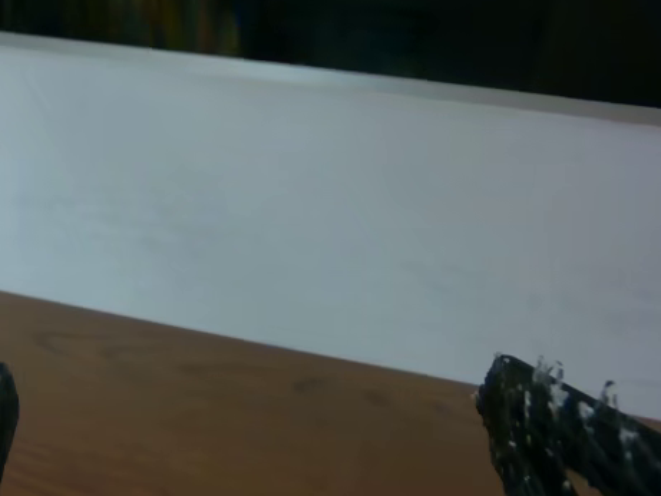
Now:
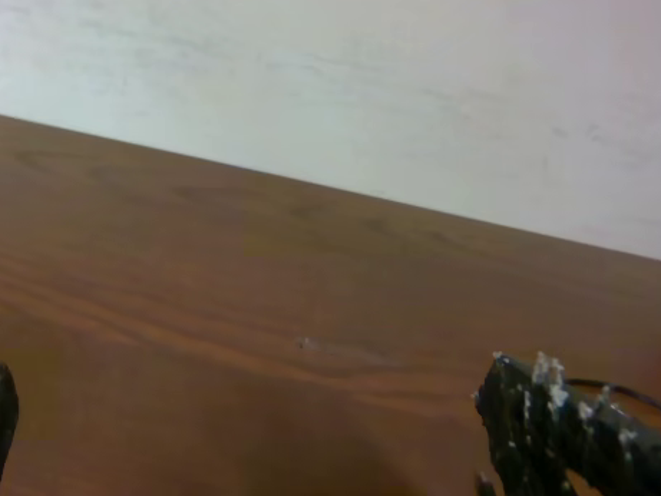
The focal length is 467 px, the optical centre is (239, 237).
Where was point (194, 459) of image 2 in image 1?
out of view
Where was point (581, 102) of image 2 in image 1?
[548, 274]
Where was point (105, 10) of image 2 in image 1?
[121, 207]
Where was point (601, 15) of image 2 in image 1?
[546, 203]
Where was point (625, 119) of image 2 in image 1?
[591, 288]
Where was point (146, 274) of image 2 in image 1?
[154, 464]
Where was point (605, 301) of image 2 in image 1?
hidden
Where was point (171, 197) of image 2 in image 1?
[177, 375]
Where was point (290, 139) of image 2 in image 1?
[288, 313]
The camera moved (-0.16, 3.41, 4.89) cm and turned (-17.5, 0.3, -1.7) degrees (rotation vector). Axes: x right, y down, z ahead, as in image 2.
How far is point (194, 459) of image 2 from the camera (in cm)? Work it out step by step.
In image 1: out of view, so can't triangulate
Depth ≈ 26.0 cm
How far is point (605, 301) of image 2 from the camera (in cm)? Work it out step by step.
In image 1: hidden, so can't triangulate
Depth ≈ 48.1 cm
